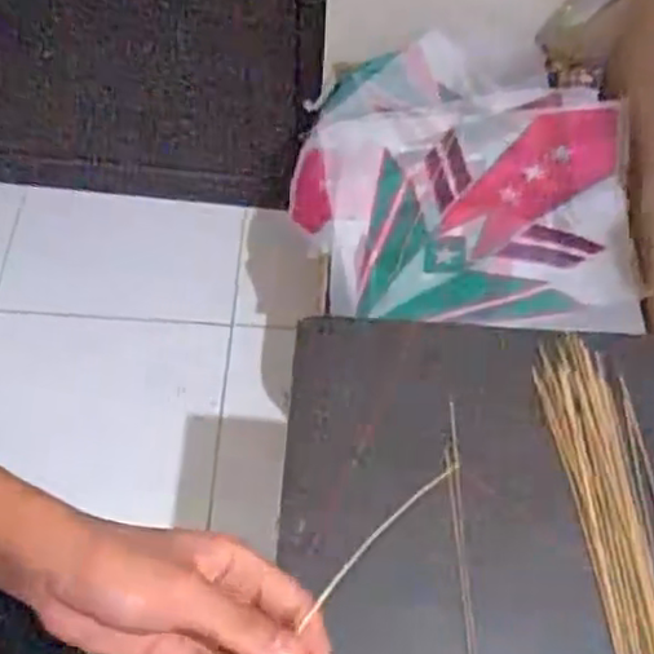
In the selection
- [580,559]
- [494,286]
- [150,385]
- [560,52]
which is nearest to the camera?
[580,559]

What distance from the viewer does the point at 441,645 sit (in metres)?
0.641

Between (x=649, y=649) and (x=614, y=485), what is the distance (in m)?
0.144

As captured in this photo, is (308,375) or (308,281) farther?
(308,281)

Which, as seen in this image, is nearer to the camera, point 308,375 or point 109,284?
point 308,375

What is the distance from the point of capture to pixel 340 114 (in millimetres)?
1310

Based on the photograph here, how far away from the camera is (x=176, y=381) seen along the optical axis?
1653mm

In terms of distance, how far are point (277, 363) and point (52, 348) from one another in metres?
0.470

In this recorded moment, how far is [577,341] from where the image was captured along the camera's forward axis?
2.626ft

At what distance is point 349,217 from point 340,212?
0.017m

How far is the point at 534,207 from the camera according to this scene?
1190 mm

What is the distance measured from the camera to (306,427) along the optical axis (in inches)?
28.75

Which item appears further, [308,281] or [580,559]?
[308,281]

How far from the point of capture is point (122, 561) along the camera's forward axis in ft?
1.257

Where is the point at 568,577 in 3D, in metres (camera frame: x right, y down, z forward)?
(0.206, 0.216, 0.731)

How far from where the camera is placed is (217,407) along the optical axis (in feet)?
5.364

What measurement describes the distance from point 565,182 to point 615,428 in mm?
501

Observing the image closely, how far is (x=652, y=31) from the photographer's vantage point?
3.969ft

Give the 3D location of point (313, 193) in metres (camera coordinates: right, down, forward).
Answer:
(-0.022, -0.199, 1.231)

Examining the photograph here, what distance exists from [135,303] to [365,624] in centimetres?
117.0

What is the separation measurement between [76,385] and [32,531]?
1.324 meters

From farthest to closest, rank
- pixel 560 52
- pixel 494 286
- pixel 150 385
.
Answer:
pixel 150 385 > pixel 560 52 > pixel 494 286

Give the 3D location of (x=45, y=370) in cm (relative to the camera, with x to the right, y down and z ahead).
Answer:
(-58.3, 8.9, 165.9)
